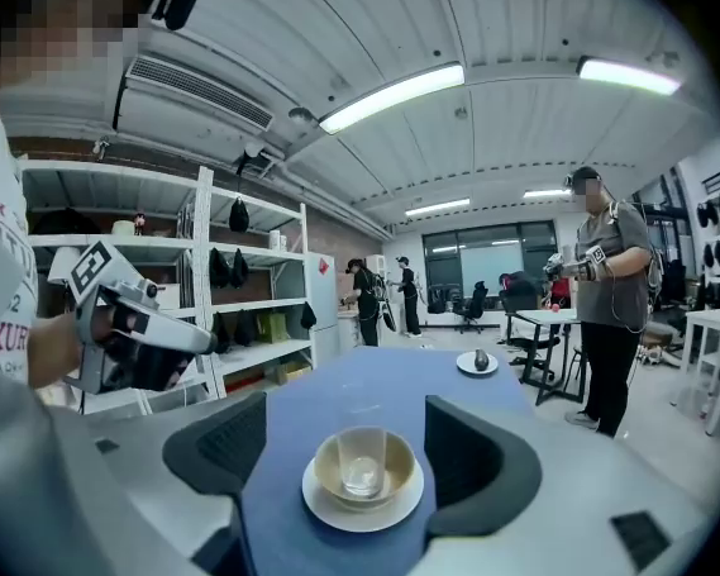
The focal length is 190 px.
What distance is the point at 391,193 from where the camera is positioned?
3255mm

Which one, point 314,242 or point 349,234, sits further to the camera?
point 349,234

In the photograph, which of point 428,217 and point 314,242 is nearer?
point 314,242

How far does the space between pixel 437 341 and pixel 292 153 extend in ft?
12.490

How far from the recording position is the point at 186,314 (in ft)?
2.790

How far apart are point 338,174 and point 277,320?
2.334 m

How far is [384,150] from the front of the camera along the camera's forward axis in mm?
2226

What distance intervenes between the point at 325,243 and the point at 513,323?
2.837 meters

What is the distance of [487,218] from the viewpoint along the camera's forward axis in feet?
13.618

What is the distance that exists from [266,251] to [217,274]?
471mm

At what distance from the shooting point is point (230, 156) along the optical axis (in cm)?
148.9

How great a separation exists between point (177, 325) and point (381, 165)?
3098 mm

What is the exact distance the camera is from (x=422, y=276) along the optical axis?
5.003 meters

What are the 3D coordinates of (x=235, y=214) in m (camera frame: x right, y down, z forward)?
(-0.856, -0.529, 1.138)

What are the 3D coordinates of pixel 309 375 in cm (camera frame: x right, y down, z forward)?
(-15.7, 27.5, 55.1)

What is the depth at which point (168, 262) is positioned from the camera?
3.654 ft

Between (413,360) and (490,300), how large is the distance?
461.4 centimetres

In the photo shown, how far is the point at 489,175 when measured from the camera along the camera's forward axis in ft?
8.466

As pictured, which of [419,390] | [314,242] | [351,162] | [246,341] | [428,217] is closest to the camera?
[419,390]

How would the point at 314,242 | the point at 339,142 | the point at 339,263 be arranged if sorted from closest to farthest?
1. the point at 339,142
2. the point at 314,242
3. the point at 339,263

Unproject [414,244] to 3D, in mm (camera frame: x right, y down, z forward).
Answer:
(1482, -1170, 5093)

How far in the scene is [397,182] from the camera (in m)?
3.065

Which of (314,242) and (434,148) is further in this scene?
(314,242)
